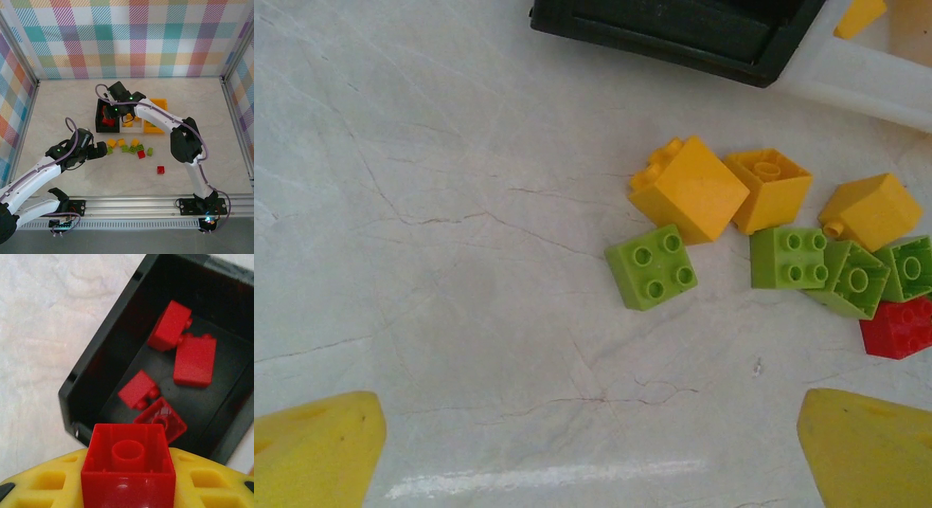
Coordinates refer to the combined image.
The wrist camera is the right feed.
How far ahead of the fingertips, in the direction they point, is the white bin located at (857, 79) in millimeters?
It's 155 millimetres.

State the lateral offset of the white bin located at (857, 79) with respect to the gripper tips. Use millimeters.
I'd say 135 millimetres right.

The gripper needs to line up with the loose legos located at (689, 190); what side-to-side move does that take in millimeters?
My estimate is 45 millimetres right.

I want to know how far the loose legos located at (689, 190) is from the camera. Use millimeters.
Close to 183 millimetres.

